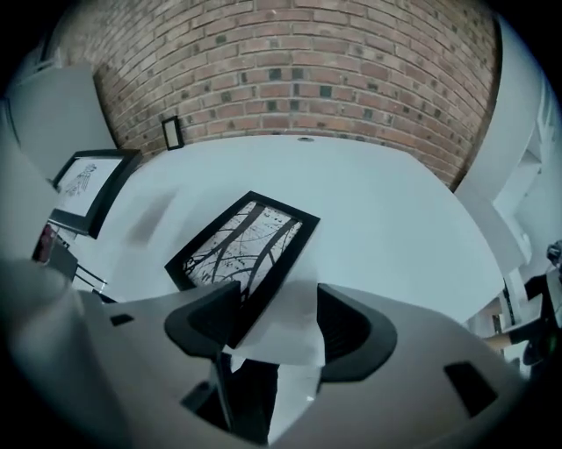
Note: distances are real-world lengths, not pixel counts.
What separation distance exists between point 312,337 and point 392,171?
410mm

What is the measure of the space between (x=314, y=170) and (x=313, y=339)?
28.2 centimetres

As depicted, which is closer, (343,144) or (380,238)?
(380,238)

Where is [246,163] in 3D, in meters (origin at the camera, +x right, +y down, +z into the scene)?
(-0.078, -0.140, 0.305)

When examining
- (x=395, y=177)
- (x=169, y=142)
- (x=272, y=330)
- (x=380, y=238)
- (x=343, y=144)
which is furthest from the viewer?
(x=169, y=142)

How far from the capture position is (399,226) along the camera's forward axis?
0.535 ft

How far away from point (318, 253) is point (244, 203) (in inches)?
5.10

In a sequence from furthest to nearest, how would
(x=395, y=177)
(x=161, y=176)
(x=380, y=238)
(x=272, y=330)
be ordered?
(x=161, y=176) > (x=395, y=177) > (x=380, y=238) > (x=272, y=330)

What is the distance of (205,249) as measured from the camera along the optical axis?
0.127 meters

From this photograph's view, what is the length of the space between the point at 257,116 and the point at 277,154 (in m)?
0.278

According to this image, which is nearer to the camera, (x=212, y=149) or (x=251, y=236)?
(x=251, y=236)

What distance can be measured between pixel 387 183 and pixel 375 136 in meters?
0.383

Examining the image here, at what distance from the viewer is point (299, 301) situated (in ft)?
0.371

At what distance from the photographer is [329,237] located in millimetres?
158

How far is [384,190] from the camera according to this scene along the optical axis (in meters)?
0.223

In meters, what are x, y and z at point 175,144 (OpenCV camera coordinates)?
(-0.503, -0.375, 0.498)

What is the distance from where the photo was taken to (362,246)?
0.481 ft

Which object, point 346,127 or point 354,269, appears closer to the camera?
point 354,269

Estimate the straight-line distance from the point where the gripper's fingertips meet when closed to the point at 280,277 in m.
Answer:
0.024

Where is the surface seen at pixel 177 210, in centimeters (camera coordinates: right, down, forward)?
(-17.7, -1.8, 20.1)

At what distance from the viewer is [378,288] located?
0.113 m

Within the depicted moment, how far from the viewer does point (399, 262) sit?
0.419 feet

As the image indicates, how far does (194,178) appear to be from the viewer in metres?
0.274

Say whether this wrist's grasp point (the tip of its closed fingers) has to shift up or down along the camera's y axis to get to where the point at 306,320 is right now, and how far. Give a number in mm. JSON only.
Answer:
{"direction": "down", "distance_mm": 36}

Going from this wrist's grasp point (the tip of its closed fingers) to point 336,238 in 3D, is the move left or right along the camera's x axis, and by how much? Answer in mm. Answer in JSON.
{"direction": "right", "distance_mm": 79}

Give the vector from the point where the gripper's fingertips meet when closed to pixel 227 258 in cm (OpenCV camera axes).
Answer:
(-4.2, -1.7, 1.6)

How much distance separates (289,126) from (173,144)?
22.05 inches
